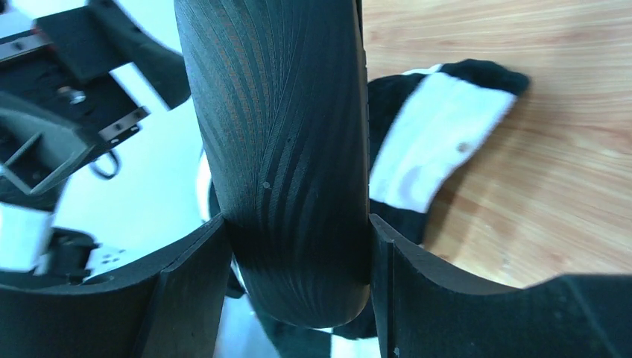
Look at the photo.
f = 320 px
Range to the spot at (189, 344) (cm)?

9

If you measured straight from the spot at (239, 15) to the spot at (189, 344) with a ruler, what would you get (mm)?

97

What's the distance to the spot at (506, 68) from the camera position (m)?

0.30

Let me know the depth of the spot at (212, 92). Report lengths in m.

0.11

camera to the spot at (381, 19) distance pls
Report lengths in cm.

56

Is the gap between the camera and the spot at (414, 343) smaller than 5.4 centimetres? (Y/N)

N

